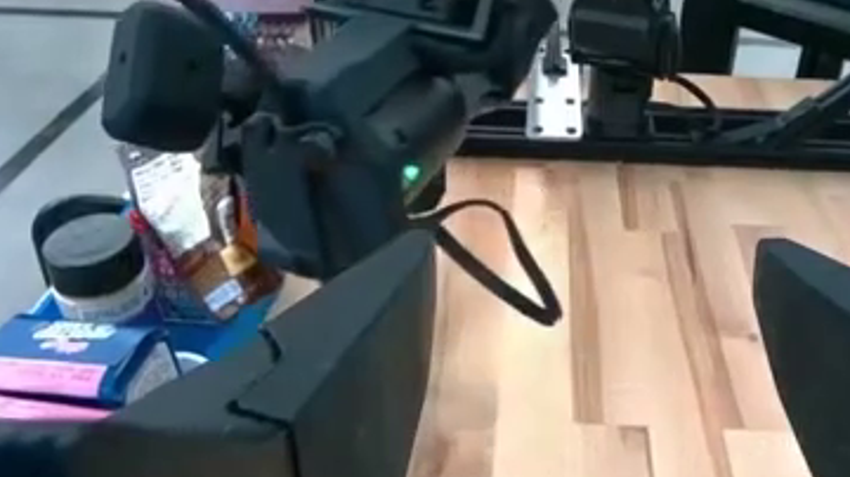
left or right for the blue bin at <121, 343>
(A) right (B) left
(B)

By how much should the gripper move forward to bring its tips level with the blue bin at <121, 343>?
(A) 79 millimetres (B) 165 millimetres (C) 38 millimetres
(B)

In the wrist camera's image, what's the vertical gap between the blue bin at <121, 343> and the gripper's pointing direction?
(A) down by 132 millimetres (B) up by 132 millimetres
(A)

